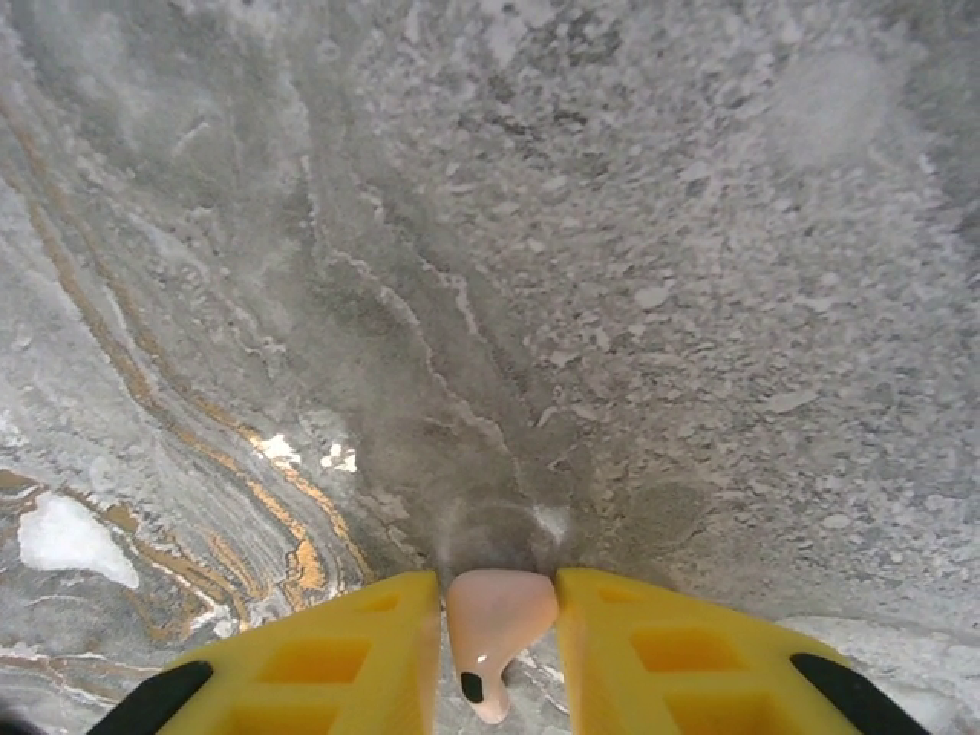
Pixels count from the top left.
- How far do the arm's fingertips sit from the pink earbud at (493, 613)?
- ~0.9 centimeters
